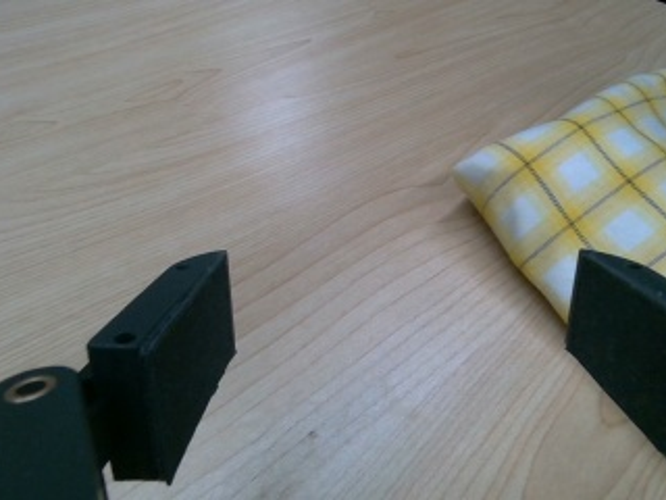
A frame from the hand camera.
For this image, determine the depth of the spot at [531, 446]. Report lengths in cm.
Estimated at 14.8 centimetres.
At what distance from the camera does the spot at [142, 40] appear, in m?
It's roughly 0.310 metres from the lens.
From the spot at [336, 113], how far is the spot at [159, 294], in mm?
It comes to 209 millimetres.
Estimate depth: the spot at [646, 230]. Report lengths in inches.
It's 6.7 inches away.
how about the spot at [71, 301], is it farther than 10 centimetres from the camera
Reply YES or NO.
YES
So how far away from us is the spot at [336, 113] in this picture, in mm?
I'd estimate 264 millimetres.
